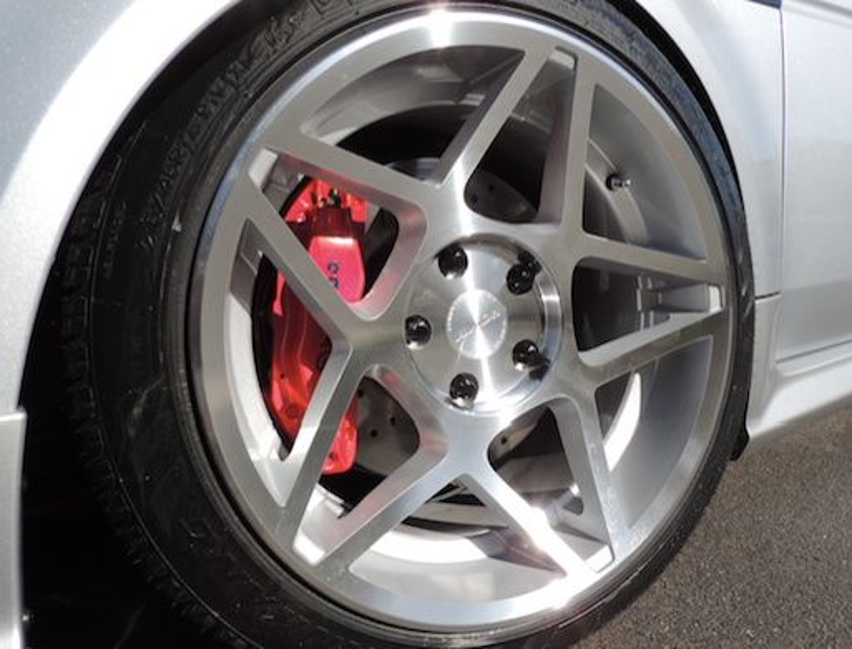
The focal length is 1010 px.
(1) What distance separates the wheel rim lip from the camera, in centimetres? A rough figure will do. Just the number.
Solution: 82
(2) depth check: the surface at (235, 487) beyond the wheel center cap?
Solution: No.
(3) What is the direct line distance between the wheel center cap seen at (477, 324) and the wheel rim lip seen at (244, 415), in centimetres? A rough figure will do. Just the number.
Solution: 22
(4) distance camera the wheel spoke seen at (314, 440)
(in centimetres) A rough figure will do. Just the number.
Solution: 81
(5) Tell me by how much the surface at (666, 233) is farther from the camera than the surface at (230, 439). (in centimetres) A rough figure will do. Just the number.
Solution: 24
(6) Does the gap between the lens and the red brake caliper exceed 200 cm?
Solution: No.
